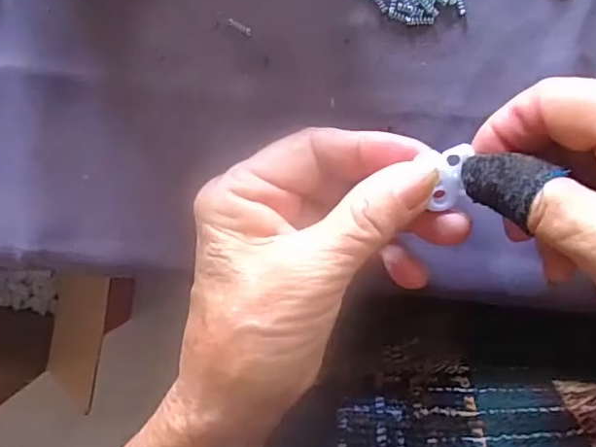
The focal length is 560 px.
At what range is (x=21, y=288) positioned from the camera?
0.785 metres

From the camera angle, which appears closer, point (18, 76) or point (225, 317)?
point (225, 317)

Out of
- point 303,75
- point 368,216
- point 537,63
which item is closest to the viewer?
point 368,216

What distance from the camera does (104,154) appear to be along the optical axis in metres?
0.265

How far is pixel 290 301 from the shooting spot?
18.5cm

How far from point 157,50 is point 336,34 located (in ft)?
0.268

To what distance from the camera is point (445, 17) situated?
0.741 feet

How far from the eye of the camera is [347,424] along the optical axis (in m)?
0.244

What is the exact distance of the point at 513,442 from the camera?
0.230 meters

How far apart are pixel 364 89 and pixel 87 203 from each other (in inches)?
5.45

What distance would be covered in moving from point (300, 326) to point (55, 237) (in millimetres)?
142

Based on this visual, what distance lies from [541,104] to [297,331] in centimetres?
10.8

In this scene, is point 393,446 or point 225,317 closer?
point 225,317

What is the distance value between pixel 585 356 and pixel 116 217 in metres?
0.274

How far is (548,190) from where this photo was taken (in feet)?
0.539

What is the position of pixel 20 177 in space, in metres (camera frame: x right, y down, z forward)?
(-0.127, -0.022, 0.270)

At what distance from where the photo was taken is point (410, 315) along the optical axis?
12.43 inches

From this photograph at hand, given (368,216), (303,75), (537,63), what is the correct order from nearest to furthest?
(368,216) → (537,63) → (303,75)

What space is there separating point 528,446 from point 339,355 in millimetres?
98

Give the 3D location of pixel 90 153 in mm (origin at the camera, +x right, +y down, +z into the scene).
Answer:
(-94, -33, 265)

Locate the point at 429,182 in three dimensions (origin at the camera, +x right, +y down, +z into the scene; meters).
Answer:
(0.045, -0.014, 0.186)

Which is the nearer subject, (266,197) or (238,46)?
(266,197)

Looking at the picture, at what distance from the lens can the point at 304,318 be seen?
0.187m
